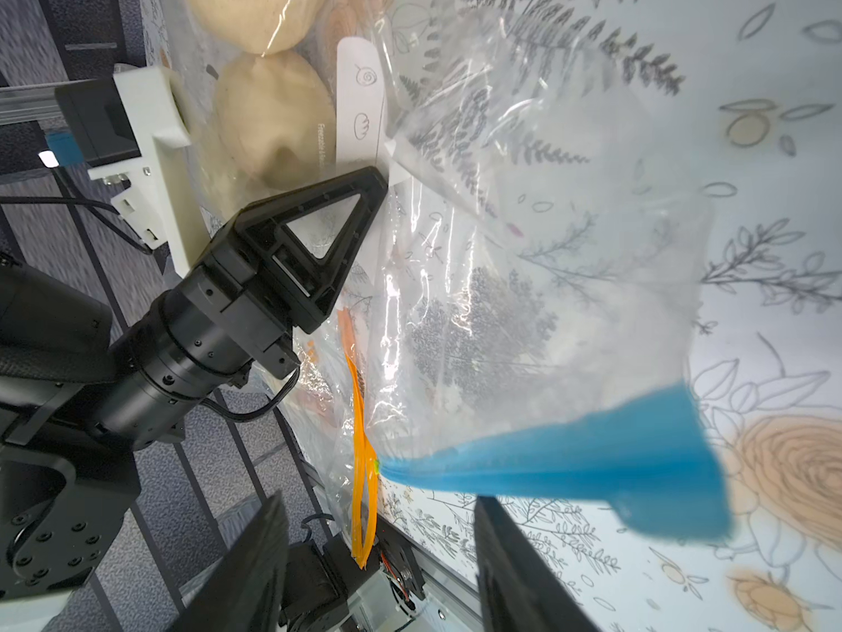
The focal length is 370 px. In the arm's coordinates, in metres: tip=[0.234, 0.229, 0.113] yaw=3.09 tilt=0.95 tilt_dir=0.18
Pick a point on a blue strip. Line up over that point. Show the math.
Blue strip: at (631, 456)
Going straight down, the gripper lands at: (596, 338)
Gap right in the image ≈ 0.028 m
Gap up in the image ≈ -0.039 m
Image right, in the arm's axes = (cos(yaw), sin(yaw)) = (cos(3.09), sin(3.09)) = (-0.999, 0.052)
Image up, in the arm's axes = (-sin(yaw), cos(yaw)) = (-0.052, -0.999)
Move = gap right · image right + gap up · image up = 0.028 · (-0.999, 0.052) + (-0.039) · (-0.052, -0.999) = (-0.026, 0.040) m
Goal = tip + move = (0.234, 0.229) + (-0.026, 0.040) = (0.208, 0.269) m
Distance to move = √((-0.026)² + 0.040²) = 0.048 m
Lined up before the move (within 0.02 m)? 0.048 ≥ 0.02, so no
